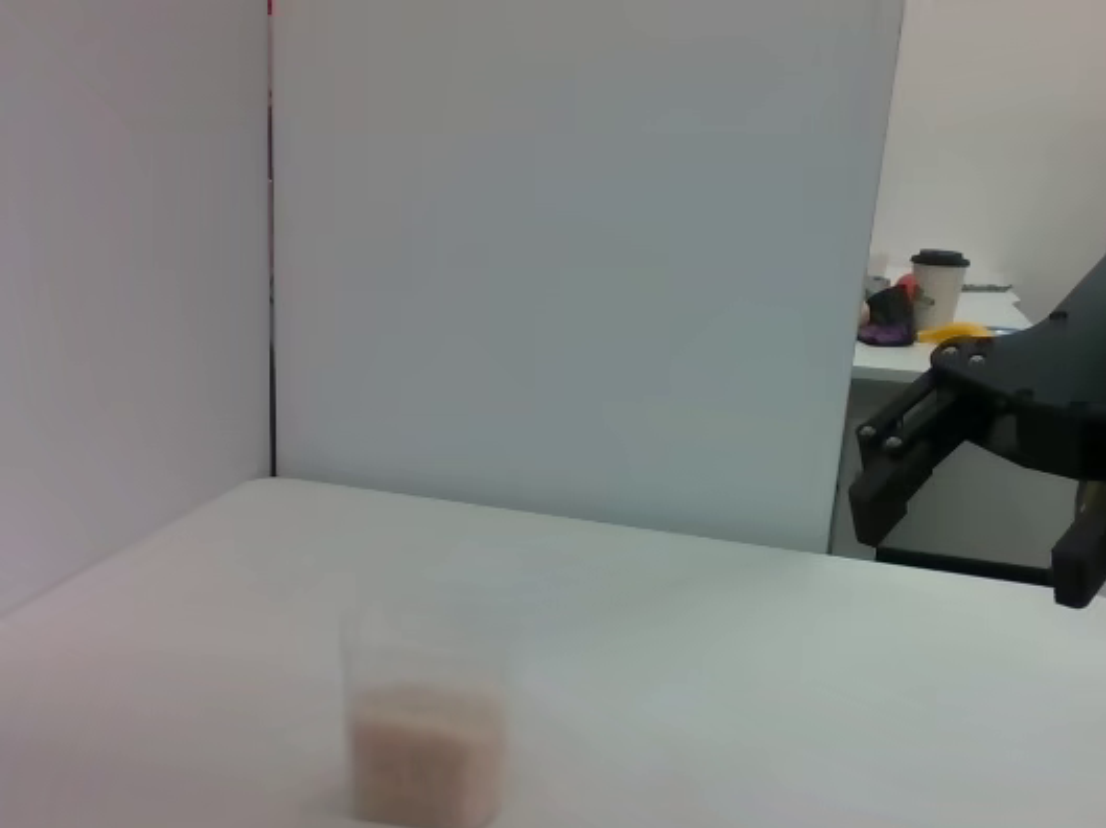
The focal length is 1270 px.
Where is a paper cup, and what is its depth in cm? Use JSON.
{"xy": [939, 285], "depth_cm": 192.5}
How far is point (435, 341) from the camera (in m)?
0.853
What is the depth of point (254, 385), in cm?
86.1
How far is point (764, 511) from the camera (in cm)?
84.9
